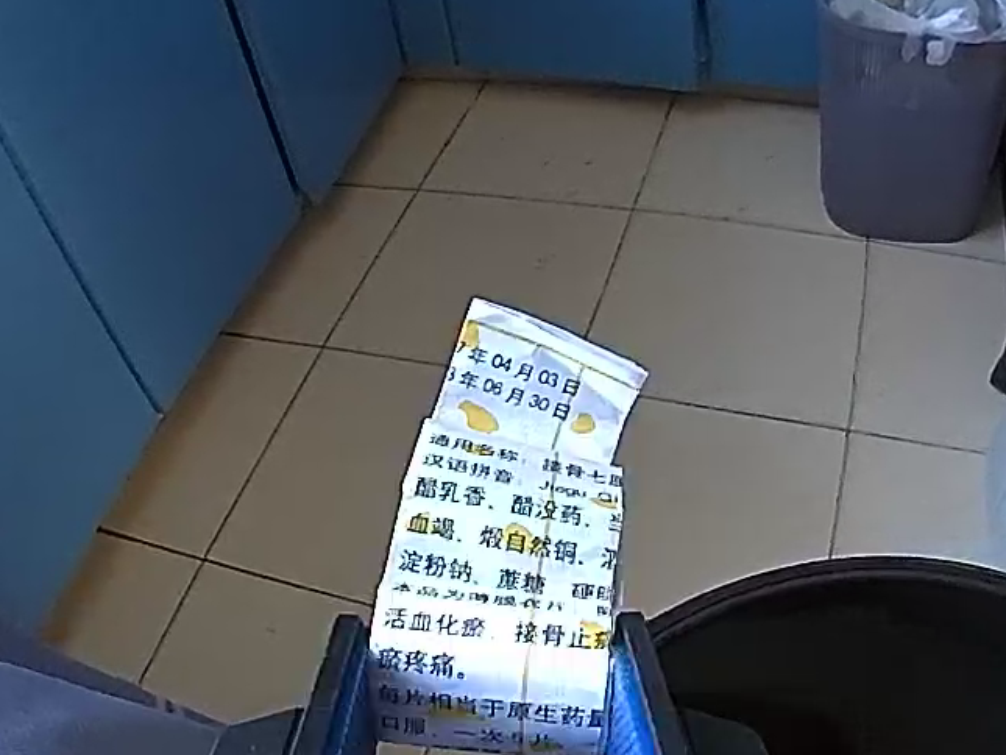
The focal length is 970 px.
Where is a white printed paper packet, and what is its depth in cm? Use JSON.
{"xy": [504, 563], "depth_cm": 12.1}
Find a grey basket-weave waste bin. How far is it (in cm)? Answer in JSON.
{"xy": [911, 134], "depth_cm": 95.9}
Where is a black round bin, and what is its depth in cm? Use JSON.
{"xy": [928, 698], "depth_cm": 28.3}
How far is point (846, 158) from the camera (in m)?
1.048
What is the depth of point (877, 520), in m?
0.861
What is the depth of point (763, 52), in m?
1.204
